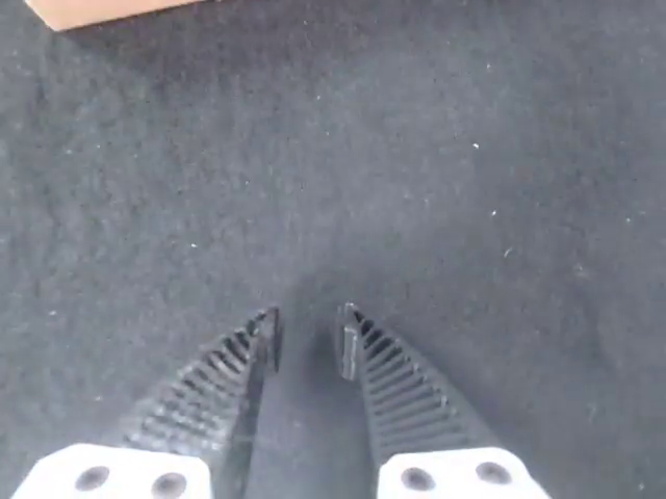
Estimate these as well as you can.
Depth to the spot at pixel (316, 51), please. 0.159 metres from the camera.
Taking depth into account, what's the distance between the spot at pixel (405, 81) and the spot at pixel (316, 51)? The distance is about 0.031 metres.
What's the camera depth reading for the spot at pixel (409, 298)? Depth: 0.152 metres.
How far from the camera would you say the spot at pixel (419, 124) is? The depth is 0.157 metres.
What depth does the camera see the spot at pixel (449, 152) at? Roughly 0.156 metres from the viewpoint.
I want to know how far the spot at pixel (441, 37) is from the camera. Maybe 0.159 metres.
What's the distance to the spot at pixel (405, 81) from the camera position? Roughly 0.158 metres from the viewpoint.
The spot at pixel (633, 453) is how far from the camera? About 0.144 metres.
